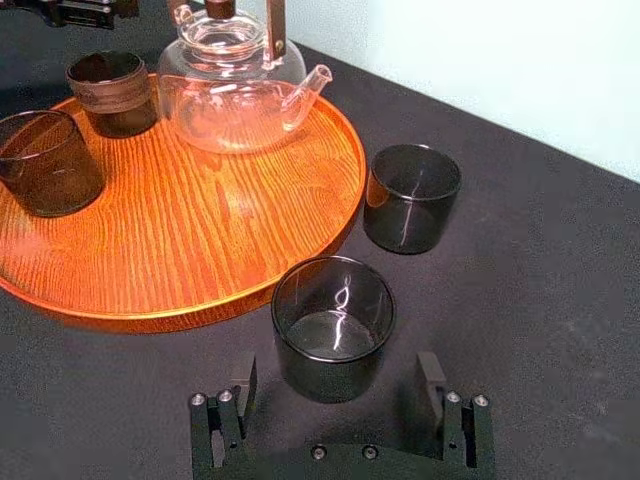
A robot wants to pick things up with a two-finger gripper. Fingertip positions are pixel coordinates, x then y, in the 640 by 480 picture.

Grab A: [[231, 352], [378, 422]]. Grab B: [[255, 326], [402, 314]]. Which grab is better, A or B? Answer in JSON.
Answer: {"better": "B", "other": "slips"}

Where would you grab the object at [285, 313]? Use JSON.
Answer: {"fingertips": [[255, 323], [407, 338]]}

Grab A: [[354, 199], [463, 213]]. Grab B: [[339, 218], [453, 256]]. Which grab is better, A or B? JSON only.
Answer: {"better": "A", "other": "slips"}

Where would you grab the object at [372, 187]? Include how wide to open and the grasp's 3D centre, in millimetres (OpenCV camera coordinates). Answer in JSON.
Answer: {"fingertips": [[354, 186], [465, 212]], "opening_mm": 86, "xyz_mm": [66, -36, 300]}

